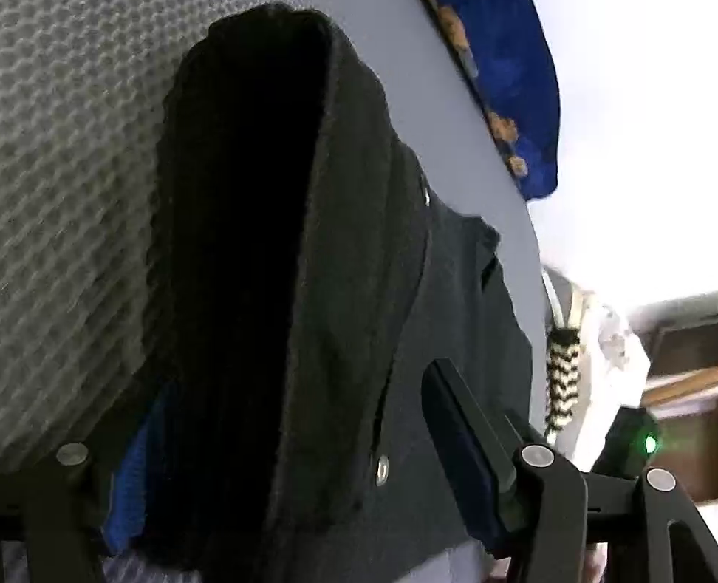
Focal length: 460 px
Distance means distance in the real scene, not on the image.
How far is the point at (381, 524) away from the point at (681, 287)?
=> approximately 63.1 inches
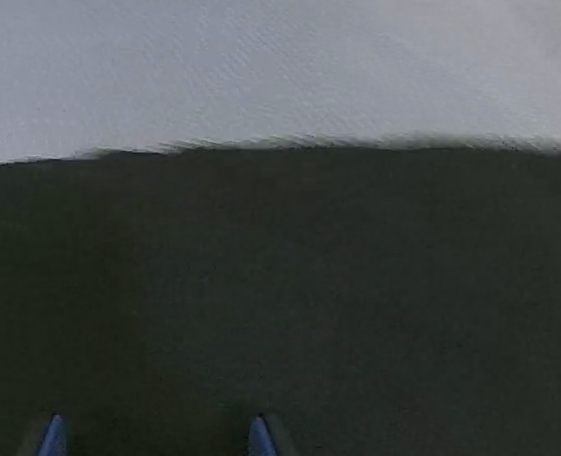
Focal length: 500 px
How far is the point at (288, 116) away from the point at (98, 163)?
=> approximately 2.9 inches
